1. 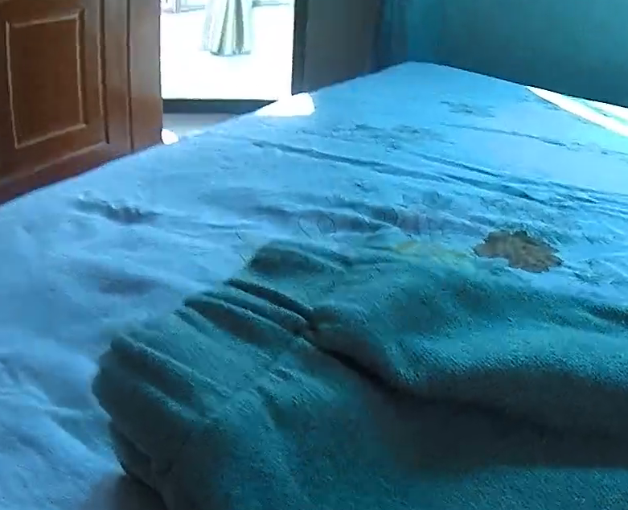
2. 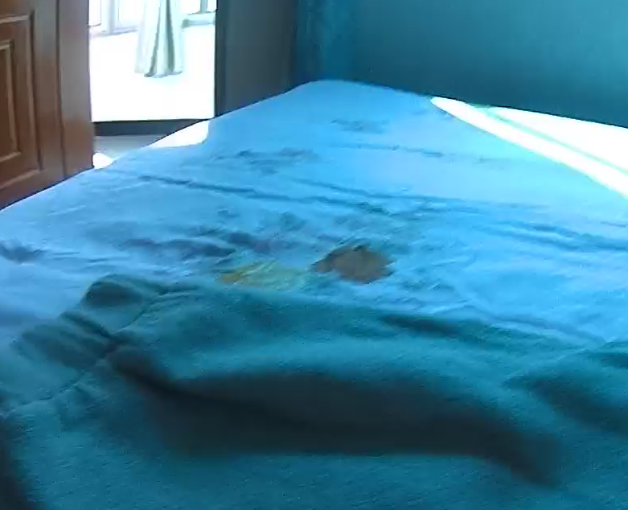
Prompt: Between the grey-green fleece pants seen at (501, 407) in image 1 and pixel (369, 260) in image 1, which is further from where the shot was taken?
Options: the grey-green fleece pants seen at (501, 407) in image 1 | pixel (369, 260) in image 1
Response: pixel (369, 260) in image 1

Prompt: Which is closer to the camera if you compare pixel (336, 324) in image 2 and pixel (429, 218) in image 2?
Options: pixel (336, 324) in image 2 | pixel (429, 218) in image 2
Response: pixel (336, 324) in image 2

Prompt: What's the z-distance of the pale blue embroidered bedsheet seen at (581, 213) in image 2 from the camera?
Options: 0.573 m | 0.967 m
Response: 0.573 m

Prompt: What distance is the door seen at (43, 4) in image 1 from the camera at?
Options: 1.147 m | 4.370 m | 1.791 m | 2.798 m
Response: 1.791 m

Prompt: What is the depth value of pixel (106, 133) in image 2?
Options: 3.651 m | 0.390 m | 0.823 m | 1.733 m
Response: 3.651 m

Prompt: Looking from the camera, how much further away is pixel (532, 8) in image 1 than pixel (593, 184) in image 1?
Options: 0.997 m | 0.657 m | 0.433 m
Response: 0.997 m

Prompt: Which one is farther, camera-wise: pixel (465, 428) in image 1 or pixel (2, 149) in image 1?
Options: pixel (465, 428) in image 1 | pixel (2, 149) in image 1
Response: pixel (2, 149) in image 1

